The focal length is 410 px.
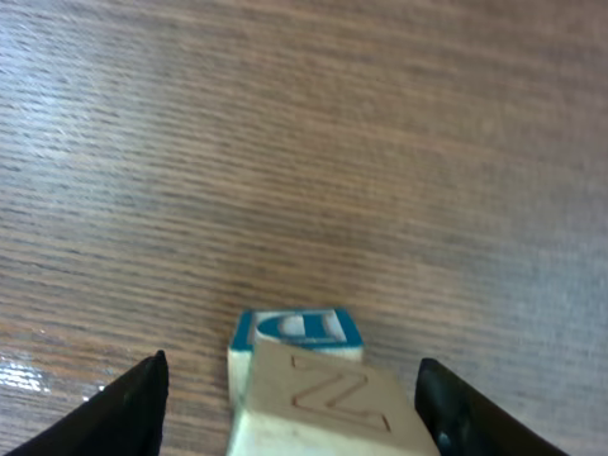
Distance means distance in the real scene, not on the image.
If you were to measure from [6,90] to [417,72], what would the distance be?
112 millimetres

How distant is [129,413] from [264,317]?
0.044 meters

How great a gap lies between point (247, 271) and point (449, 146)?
0.216ft

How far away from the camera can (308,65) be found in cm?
11.1

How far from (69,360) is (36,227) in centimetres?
3.9

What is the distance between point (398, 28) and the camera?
111 mm

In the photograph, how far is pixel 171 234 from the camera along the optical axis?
0.114 meters

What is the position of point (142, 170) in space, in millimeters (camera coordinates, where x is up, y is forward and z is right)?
(16, 112, -45)

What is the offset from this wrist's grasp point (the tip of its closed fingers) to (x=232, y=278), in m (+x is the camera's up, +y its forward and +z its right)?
(0.020, 0.021, -0.017)

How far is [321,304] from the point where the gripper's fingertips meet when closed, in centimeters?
2.7

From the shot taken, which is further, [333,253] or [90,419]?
[333,253]

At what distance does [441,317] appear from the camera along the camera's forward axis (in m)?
0.119

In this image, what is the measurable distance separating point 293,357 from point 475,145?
7.7cm

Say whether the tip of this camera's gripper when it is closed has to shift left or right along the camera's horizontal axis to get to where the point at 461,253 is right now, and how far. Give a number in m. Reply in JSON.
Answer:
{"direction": "right", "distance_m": 0.048}

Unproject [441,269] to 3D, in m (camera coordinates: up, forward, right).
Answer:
(-0.012, 0.117, 0.039)

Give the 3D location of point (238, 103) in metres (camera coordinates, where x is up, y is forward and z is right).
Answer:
(0.034, 0.111, -0.018)

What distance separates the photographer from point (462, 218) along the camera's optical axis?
0.116 m

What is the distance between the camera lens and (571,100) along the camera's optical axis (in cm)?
11.4

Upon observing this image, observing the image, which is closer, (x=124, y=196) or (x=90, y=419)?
(x=90, y=419)

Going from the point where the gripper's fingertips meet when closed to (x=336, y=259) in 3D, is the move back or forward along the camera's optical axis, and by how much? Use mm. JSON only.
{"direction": "forward", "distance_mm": 21}

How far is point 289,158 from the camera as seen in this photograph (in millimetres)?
113

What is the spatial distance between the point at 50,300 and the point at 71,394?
0.093ft

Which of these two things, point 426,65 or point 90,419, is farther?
point 426,65

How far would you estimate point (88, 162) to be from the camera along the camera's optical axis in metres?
0.111

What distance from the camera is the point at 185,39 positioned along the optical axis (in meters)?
0.109
